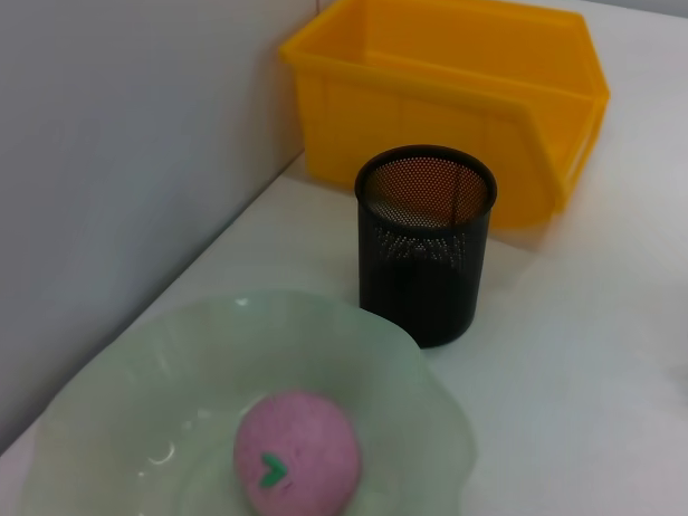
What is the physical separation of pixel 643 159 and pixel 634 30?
0.24 meters

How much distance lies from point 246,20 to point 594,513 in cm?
37.9

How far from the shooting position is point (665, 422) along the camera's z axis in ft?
1.31

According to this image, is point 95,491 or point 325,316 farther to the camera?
point 325,316

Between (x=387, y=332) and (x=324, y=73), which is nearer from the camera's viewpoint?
(x=387, y=332)

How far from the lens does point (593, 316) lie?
461mm

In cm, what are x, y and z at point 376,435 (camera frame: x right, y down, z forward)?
(1.8, 10.0, 38.3)

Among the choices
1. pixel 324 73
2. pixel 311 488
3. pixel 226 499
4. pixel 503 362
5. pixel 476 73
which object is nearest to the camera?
pixel 311 488

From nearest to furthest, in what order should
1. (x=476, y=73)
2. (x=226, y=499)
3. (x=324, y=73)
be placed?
(x=226, y=499)
(x=324, y=73)
(x=476, y=73)

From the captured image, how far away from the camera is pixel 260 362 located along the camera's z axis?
0.41 m

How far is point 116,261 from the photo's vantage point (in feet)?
1.44

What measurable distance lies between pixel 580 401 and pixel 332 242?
0.21m

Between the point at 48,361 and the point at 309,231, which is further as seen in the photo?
the point at 309,231

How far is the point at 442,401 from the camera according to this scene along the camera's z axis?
0.35 meters

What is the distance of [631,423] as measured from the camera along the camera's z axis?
1.315 ft

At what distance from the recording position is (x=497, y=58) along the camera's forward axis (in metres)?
0.56

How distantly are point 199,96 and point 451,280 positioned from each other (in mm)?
209

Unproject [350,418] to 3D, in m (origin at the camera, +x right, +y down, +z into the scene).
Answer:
(0.004, 0.094, 0.397)

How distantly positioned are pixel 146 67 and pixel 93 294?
14.4 cm

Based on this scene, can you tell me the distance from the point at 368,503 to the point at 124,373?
5.97 inches

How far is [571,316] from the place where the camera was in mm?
462

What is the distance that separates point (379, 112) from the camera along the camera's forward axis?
0.49m

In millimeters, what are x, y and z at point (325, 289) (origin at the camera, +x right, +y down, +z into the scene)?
(-13, 23, 486)
